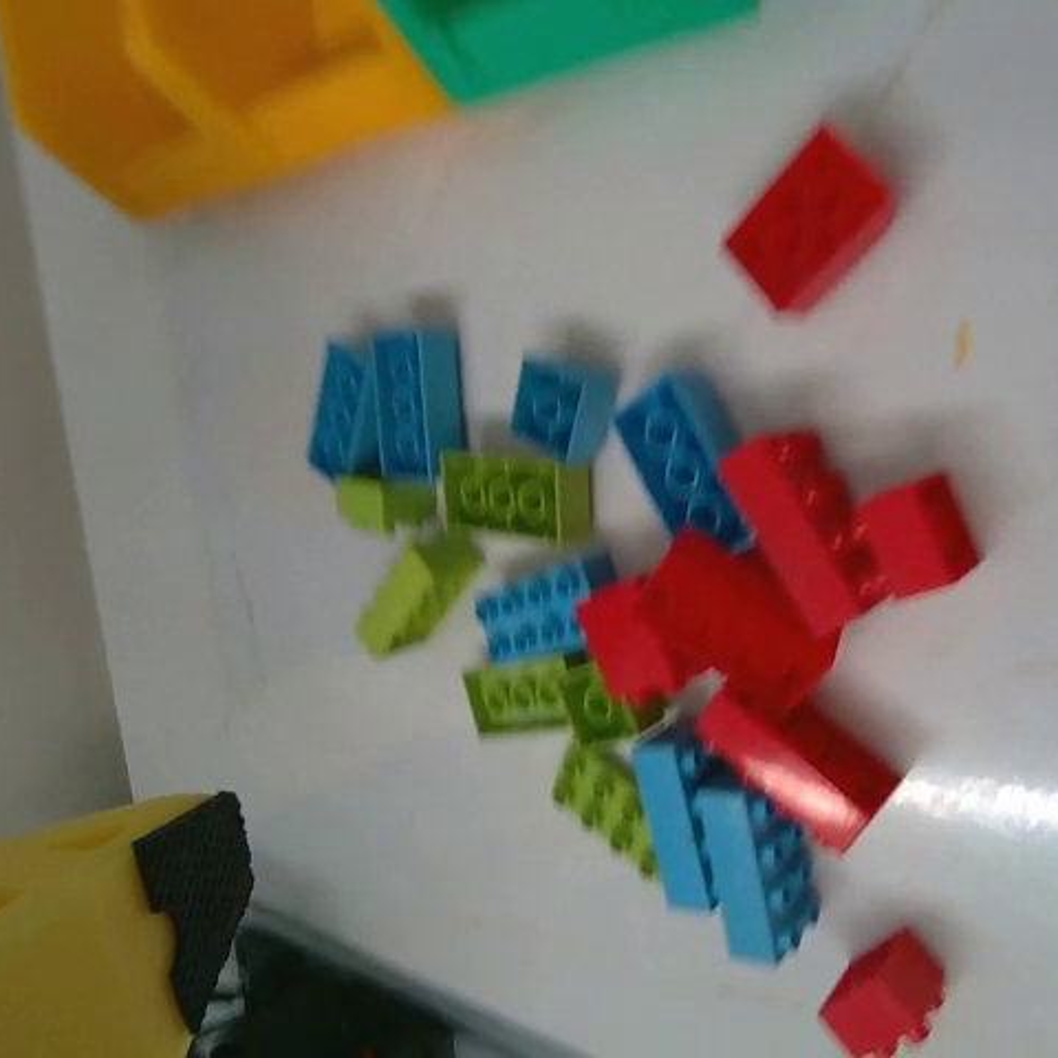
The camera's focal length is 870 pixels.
the way the red lego at pixel [827, 208] has to move sideways to be horizontally centred in the shot: left.
Shifting the blue brick at pixel [675, 428] onto where the red lego at pixel [827, 208] is means going, along the camera's axes, 0.043 metres to the right, 0.060 metres up and 0.041 metres back.
